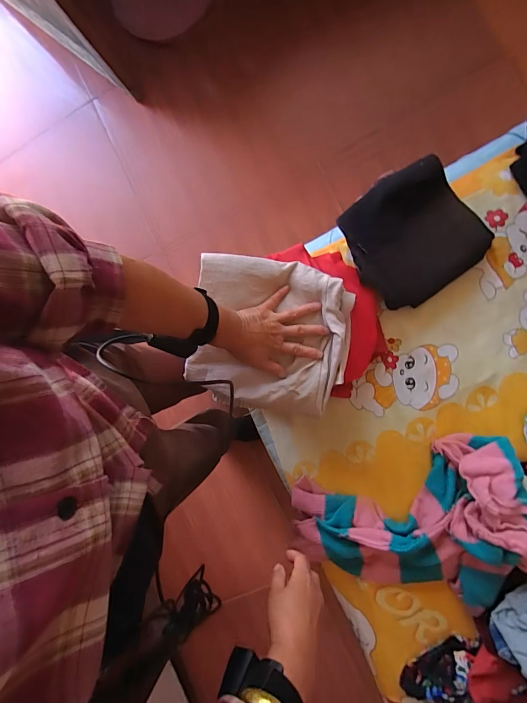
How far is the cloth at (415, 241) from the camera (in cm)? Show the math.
Opposite edges: (360, 280), (464, 203)
Real span ≈ 22.1 cm
Span in the image = √((464 − 360)² + (280 − 203)²) = 129 px
Focal length ≈ 370 px
Depth = focal length × real span / span in the image = 370 × 22.1 / 129 = 63.4 cm
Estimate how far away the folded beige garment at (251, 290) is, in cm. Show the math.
Opposite edges: (186, 359), (343, 382)
Real span ≈ 24.9 cm
Span in the image = √((343 − 186)² + (382 − 359)²) = 159 px
Depth = focal length × real span / span in the image = 370 × 24.9 / 159 = 57.9 cm
